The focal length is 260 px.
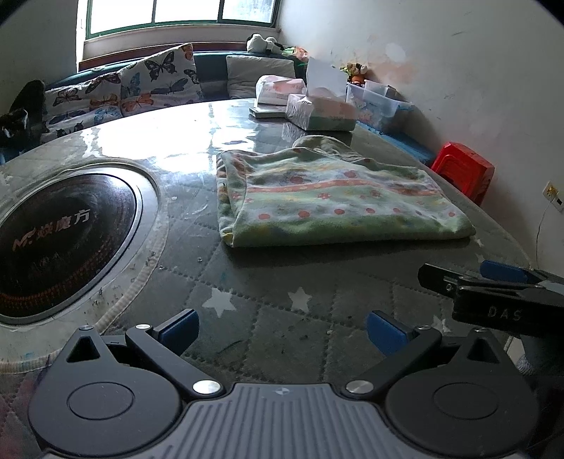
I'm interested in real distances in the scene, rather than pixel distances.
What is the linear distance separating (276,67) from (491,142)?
169.6 centimetres

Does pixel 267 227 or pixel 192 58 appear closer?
pixel 267 227

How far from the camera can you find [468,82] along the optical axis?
1083 mm

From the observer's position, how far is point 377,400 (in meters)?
0.058

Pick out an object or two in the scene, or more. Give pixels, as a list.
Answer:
- round black glass induction cooker [60,240]

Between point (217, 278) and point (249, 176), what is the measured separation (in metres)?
0.124

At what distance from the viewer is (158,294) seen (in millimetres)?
178

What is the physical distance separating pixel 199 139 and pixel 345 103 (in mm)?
289

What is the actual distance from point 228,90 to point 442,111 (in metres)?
1.573

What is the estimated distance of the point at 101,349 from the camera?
6.8cm

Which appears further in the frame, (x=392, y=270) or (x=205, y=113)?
(x=205, y=113)

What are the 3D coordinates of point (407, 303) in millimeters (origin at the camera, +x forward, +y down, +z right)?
(206, 47, 107)

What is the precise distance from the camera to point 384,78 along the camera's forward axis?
1.584 metres

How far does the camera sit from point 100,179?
0.907 feet

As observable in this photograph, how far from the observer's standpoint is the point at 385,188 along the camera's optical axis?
29.5 centimetres

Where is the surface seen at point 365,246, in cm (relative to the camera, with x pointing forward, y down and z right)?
(24.8, -0.2, 7.9)

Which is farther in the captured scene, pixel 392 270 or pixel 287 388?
pixel 392 270

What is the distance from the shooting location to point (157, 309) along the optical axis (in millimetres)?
169
